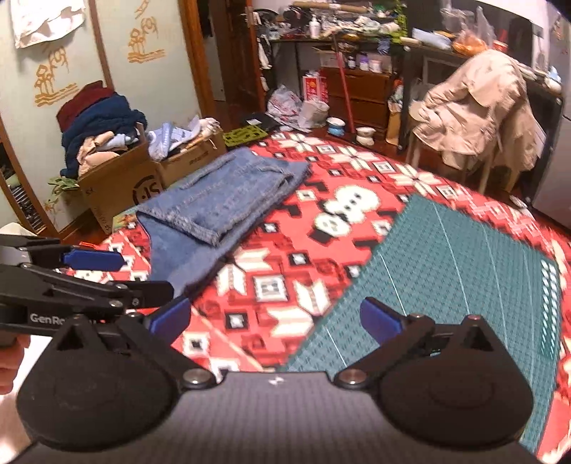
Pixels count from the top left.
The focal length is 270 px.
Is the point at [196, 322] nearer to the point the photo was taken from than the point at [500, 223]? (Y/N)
Y
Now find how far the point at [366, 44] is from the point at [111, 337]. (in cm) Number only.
174.8
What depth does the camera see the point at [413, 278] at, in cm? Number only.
26.3
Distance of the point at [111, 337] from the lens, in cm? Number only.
6.7
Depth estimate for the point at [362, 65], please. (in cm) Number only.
131.6
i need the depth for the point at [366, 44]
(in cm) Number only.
122.2
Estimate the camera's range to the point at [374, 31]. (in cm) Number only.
107.2
